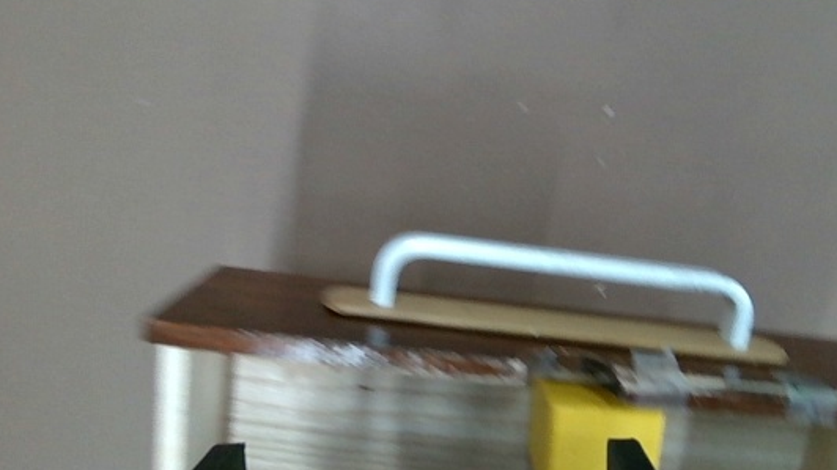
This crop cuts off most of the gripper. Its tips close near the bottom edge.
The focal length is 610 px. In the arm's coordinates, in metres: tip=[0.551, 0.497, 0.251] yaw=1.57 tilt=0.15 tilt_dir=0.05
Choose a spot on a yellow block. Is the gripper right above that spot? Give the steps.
Yellow block: at (576, 417)
Spot straight below the gripper: (438, 328)
Error right in the image ≈ 0.054 m
Error up in the image ≈ -0.035 m
Image right, in the arm's axes = (cos(yaw), sin(yaw)) = (cos(1.57), sin(1.57)) = (0.001, 1.000)
Image up, in the arm's axes = (-sin(yaw), cos(yaw)) = (-1.000, 0.001)
Move = error right × image right + error up × image up = 0.054 × (0.001, 1.000) + (-0.035) × (-1.000, 0.001) = (0.035, 0.054) m
Target = tip + move = (0.551, 0.497) + (0.035, 0.054) = (0.586, 0.551) m
Length of the move = √(0.035² + 0.054²) = 0.064 m
Lined up (within 0.02 m)? 0.064 ≥ 0.02, so no
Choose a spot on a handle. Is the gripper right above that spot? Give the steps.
Handle: at (411, 247)
Spot straight below the gripper: (438, 328)
Error right in the image ≈ -0.011 m
Error up in the image ≈ 0.027 m
Image right, in the arm's axes = (cos(yaw), sin(yaw)) = (cos(1.57), sin(1.57)) = (0.001, 1.000)
Image up, in the arm's axes = (-sin(yaw), cos(yaw)) = (-1.000, 0.001)
Move = error right × image right + error up × image up = -0.011 × (0.001, 1.000) + 0.027 × (-1.000, 0.001) = (-0.027, -0.011) m
Target = tip + move = (0.551, 0.497) + (-0.027, -0.011) = (0.524, 0.486) m
Length of the move = √((-0.027)² + (-0.011)²) = 0.029 m
Lined up (within 0.02 m)? 0.029 ≥ 0.02, so no
